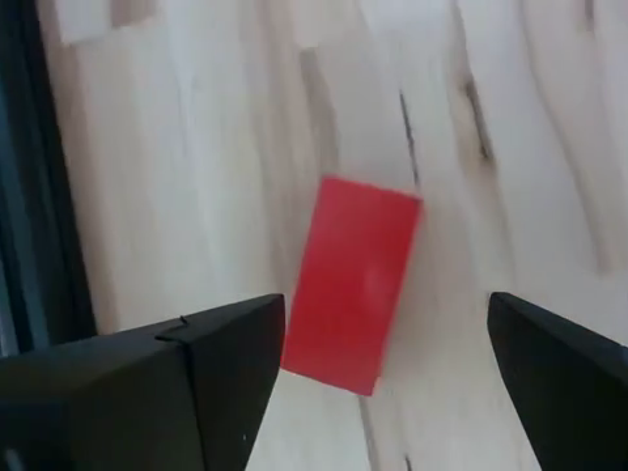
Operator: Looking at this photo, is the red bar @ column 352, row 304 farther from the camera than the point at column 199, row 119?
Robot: No.
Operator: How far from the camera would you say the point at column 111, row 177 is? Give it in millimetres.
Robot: Around 162 mm.
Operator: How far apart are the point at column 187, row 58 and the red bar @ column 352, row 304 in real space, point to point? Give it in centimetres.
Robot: Around 10.2 cm.
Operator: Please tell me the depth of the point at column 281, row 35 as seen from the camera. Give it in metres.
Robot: Around 0.141 m.
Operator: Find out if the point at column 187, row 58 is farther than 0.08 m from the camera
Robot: Yes.
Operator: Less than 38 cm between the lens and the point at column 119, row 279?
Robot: Yes.
